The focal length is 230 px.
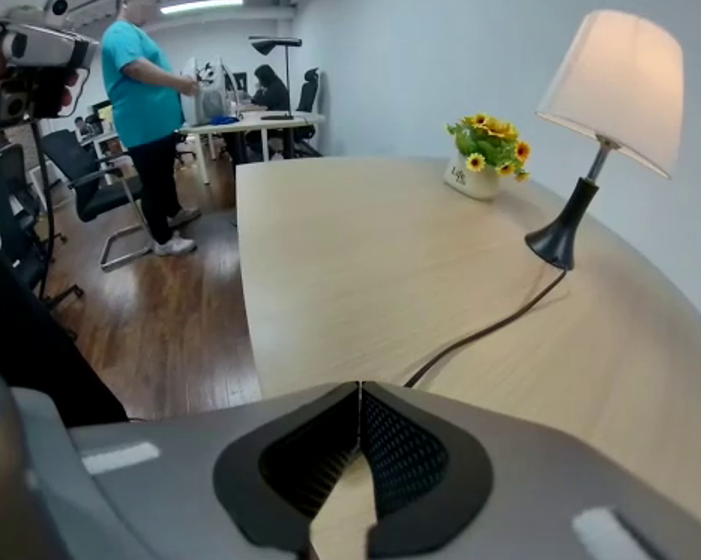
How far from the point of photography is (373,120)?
1354 mm

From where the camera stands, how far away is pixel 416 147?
3.546 ft

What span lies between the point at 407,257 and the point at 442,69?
1.14m

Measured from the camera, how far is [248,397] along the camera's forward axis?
734mm

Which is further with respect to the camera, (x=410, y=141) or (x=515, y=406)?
(x=410, y=141)

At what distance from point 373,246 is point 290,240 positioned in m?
0.09

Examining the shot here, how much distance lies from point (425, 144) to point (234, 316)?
124.6cm

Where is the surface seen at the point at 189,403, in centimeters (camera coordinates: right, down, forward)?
(-59.2, 45.2, 68.8)

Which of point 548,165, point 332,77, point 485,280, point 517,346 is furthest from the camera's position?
point 332,77

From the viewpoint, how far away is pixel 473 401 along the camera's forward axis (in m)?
0.12

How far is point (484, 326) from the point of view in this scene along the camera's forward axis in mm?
163

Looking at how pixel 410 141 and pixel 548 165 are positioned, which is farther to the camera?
pixel 410 141

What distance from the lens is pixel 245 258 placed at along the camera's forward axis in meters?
0.21

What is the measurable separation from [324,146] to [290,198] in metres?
2.26

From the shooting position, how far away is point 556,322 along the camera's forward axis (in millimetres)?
162

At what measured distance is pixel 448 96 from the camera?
789mm

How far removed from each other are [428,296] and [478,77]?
3.362 ft

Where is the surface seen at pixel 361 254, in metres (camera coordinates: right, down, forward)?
(0.010, -0.025, 0.221)

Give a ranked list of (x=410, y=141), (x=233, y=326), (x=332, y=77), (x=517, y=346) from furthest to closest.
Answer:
(x=332, y=77)
(x=410, y=141)
(x=233, y=326)
(x=517, y=346)

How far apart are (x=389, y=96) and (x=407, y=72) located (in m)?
0.21

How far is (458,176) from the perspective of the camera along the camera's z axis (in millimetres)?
369

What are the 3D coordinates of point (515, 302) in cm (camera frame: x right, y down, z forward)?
(15.3, 2.2, 18.0)

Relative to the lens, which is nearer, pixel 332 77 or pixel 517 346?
pixel 517 346
